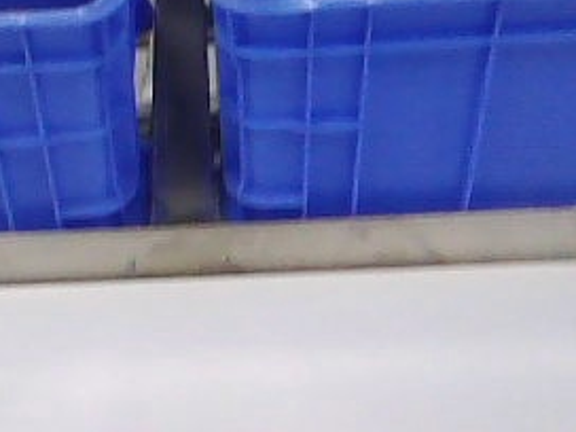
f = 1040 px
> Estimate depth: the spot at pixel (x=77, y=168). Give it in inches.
I'd say 23.1 in.
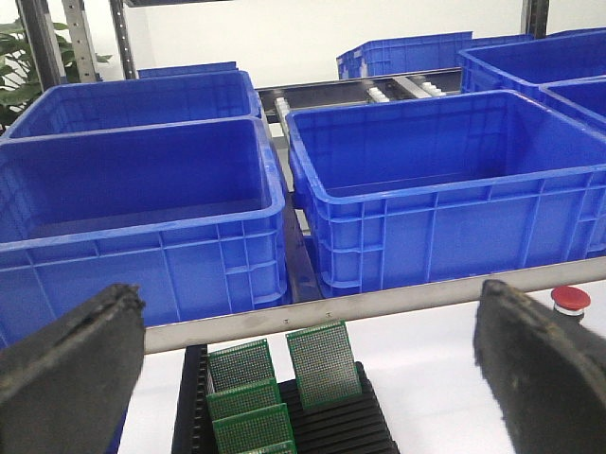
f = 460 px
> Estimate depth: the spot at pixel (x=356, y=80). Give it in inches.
I'd say 59.1 in.
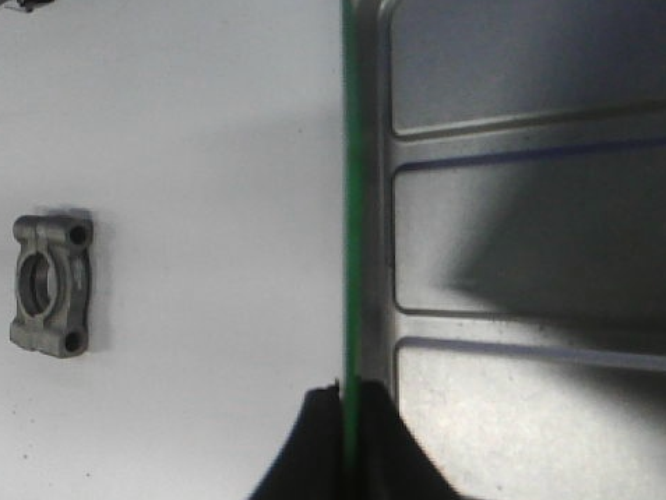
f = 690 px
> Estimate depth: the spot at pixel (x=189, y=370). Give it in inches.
I'd say 9.2 in.
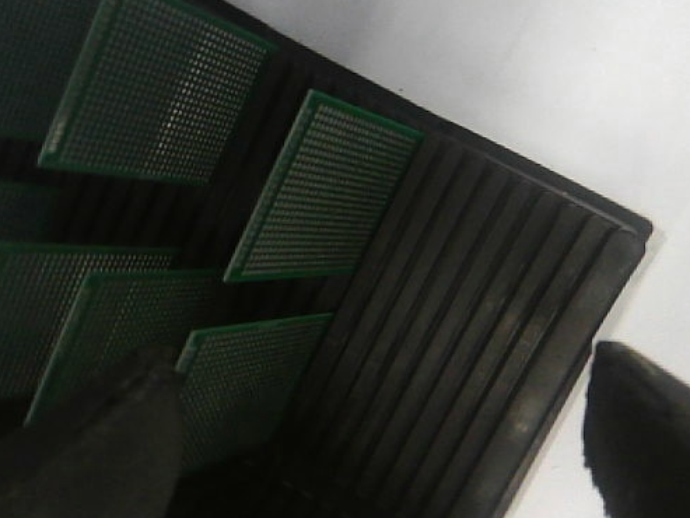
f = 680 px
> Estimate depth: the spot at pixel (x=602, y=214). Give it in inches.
I'd say 9.6 in.
